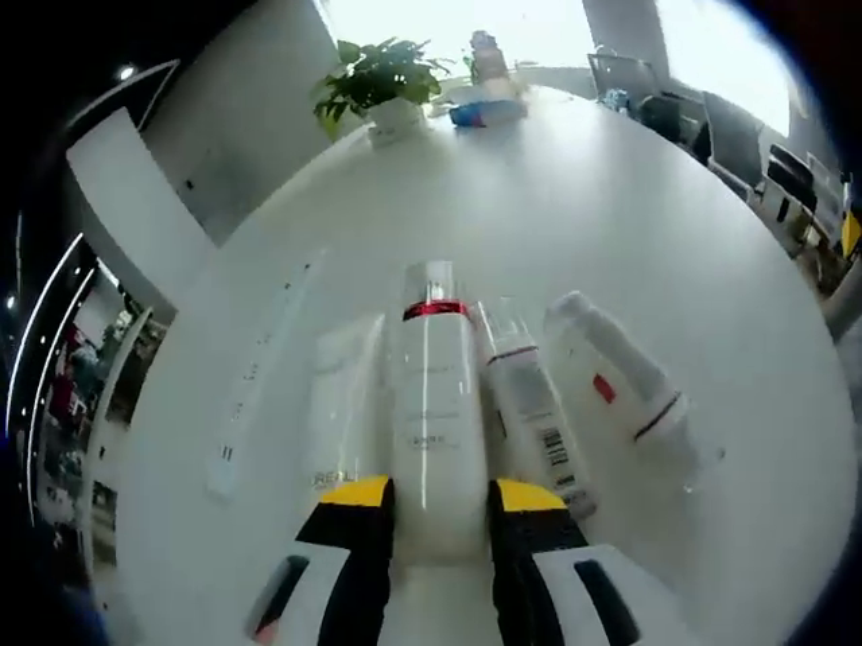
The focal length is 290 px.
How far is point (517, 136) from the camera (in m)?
0.394
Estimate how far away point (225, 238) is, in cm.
222.9
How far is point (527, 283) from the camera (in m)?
0.194
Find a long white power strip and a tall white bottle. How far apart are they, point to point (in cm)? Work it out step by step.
Long white power strip: at (279, 315), depth ≈ 27.5 cm
Tall white bottle: at (438, 447), depth ≈ 10.1 cm
Offset in the image plane ≈ 19.4 cm
Depth offset = 27.5 - 10.1 = 17.4 cm
Total distance = sqrt(offset in the image plane^2 + depth offset^2) = sqrt(19.4^2 + 17.4^2) = 26.1 cm
